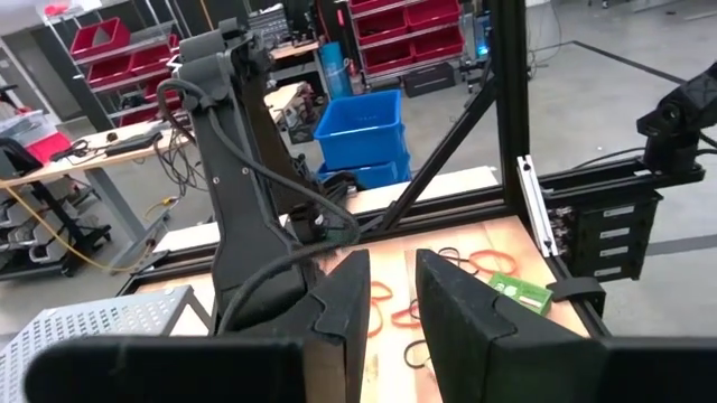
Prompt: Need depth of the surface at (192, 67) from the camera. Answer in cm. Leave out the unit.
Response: 29.9

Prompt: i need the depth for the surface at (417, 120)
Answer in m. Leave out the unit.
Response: 3.361

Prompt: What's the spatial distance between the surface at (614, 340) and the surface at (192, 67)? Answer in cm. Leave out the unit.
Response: 33.6

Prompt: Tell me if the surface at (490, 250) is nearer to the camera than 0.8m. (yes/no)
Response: yes

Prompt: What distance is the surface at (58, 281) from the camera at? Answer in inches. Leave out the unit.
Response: 96.1

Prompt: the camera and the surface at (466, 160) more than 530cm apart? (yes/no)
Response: no

